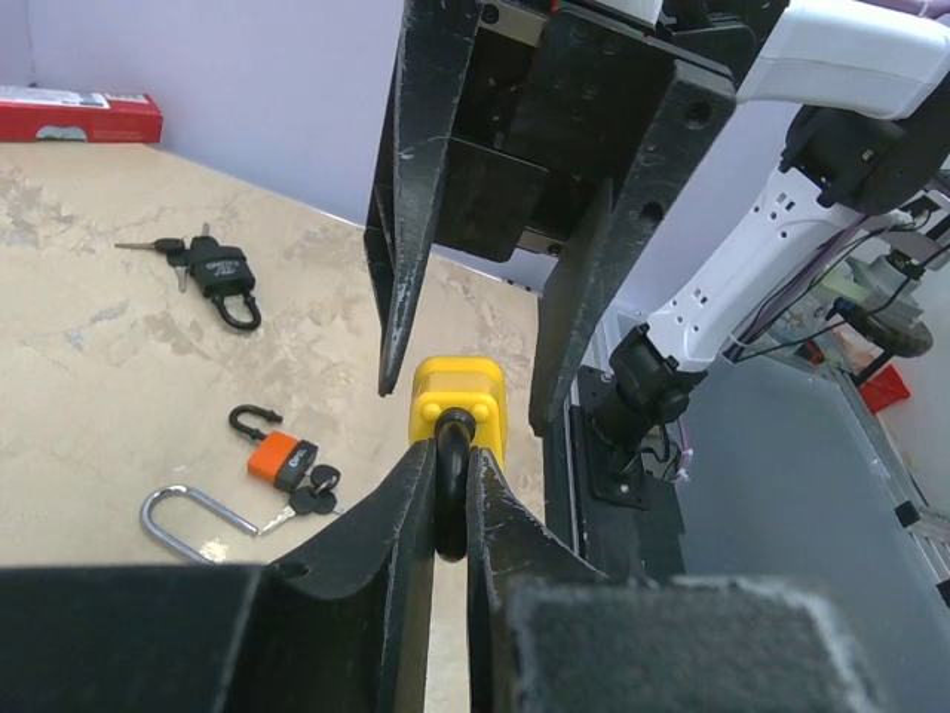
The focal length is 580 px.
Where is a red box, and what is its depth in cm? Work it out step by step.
Position in the image: (34, 115)
Edges: (81, 92), (81, 140)
Span in pixels = 140 - 92 = 48 px
Physical span ≈ 5.2 cm
Distance = focal length * physical span / span in pixels = 580 * 5.2 / 48 = 62.8 cm
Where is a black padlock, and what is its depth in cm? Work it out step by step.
Position in the image: (218, 268)
Edges: (203, 296), (249, 268)
Span in pixels = sqrt((249 - 203)^2 + (296 - 268)^2) = 54 px
Physical span ≈ 5.3 cm
Distance = focal length * physical span / span in pixels = 580 * 5.3 / 54 = 56.9 cm
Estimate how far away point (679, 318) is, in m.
0.56
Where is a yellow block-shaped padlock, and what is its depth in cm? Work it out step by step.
Position in the image: (447, 382)
Edges: (411, 404), (507, 413)
Span in pixels = sqrt((507 - 411)^2 + (413 - 404)^2) = 96 px
Physical span ≈ 2.6 cm
Distance = focal length * physical span / span in pixels = 580 * 2.6 / 96 = 15.7 cm
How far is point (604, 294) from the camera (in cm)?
18.8
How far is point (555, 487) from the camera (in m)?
0.60
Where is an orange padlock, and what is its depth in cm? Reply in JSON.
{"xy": [282, 459], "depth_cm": 47.0}
